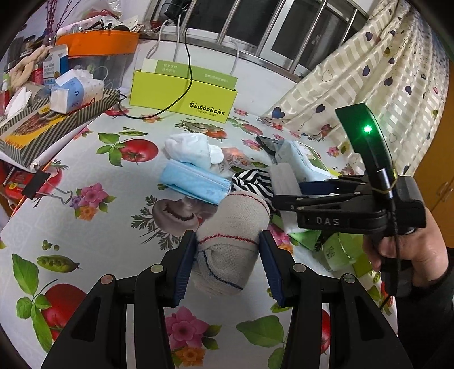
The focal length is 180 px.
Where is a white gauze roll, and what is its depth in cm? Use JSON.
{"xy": [227, 247], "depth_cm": 10.2}
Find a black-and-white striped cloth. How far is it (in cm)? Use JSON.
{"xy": [256, 181], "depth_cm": 23.7}
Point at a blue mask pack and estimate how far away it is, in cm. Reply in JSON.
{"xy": [194, 182], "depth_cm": 20.9}
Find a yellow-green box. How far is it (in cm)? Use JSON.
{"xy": [153, 90], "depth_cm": 35.3}
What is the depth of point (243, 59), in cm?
47.5
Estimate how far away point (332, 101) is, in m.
0.496
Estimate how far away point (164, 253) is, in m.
0.154
